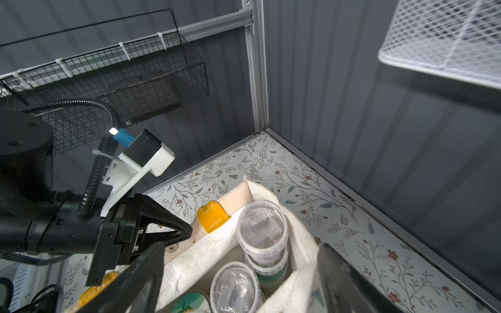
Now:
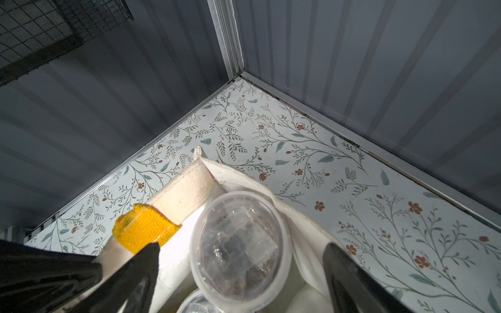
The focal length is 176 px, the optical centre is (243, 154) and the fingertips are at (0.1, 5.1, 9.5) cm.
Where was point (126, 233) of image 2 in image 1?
[203, 215]
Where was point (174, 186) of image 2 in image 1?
[232, 193]
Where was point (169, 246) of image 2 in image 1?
[223, 227]
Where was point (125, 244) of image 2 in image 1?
[201, 221]
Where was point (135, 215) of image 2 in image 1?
[210, 206]
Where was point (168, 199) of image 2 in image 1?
[227, 200]
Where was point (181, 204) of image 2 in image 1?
[233, 204]
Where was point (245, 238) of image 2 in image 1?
[264, 224]
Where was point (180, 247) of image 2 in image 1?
[230, 228]
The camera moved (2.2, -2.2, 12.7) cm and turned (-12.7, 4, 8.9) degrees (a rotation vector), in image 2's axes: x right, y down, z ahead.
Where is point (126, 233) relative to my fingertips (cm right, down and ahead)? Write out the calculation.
In image 1: (203, 215)
Lens distortion: small
Without the rotation = (203, 215) rotated by (12.7, -4, -8.9) degrees = (199, 181)
Shift in x = 199 − 126 = 73 px
Pixels from centre = 199 − 243 = -44 px
Depth = (focal length × move right − pixels from centre × move ahead) ÷ shift = (176 × 2.2 − (-44) × 12.7) ÷ 73 = (387.2 − (-558.8)) ÷ 73 = 946 ÷ 73 = 13.0 cm
Right of the camera ≈ -8.6 cm
Down from the camera ≈ 5.4 cm
Offset = (right, down, depth) − fingertips = (-8.6, 5.4, 13.0) − (0.1, 5.1, 9.5) = (-8.7, 0.3, 3.5) cm
Would closing now pinch that exact spot? no
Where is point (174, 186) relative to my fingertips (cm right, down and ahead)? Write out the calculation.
In image 1: (232, 193)
Lens distortion: small
Without the rotation = (232, 193) rotated by (12.7, -4, -8.9) degrees = (223, 156)
Shift in x = 223 − 174 = 49 px
Pixels from centre = 223 − 243 = -20 px
Depth = (focal length × move right − pixels from centre × move ahead) ÷ shift = (176 × 2.2 − (-20) × 12.7) ÷ 49 = (387.2 − (-254)) ÷ 49 = 641.2 ÷ 49 = 13.1 cm
Right of the camera ≈ -5.1 cm
Down from the camera ≈ 2.2 cm
Offset = (right, down, depth) − fingertips = (-5.1, 2.2, 13.1) − (0.1, 5.1, 9.5) = (-5.2, -2.9, 3.6) cm
Would closing now pinch that exact spot? no
